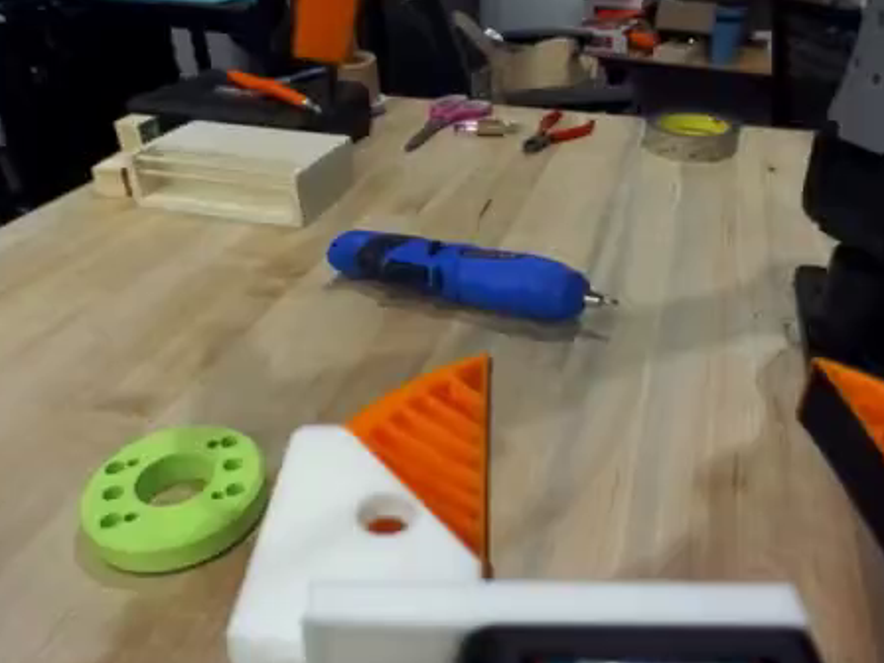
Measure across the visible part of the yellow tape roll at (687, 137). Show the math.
Physical span ~ 10.1 cm
Edge pixels: (644, 137), (736, 137)
Span in pixels = 736 - 644 = 92 px
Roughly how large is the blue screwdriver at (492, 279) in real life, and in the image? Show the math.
Physical span ~ 22.4 cm
Edge pixels: (328, 252), (614, 300)
Span in pixels = sqrt((614 - 328)**2 + (300 - 252)**2) = 290 px
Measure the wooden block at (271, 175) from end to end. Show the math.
Physical span ~ 20.8 cm
Edge pixels: (131, 161), (349, 183)
Span in pixels = sqrt((349 - 131)**2 + (183 - 161)**2) = 219 px
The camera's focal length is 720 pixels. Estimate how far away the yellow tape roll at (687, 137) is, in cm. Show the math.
Distance = focal length * physical span / span in pixels = 720 * 10.1 / 92 = 79.0 cm
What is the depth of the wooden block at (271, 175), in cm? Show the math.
Distance = focal length * physical span / span in pixels = 720 * 20.8 / 219 = 68.4 cm
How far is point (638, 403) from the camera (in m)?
0.445
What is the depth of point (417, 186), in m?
0.739
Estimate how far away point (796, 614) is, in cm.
10.9
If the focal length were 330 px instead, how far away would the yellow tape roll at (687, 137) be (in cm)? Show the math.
Distance = focal length * physical span / span in pixels = 330 * 10.1 / 92 = 36.2 cm
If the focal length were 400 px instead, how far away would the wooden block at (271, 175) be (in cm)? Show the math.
Distance = focal length * physical span / span in pixels = 400 * 20.8 / 219 = 38.0 cm
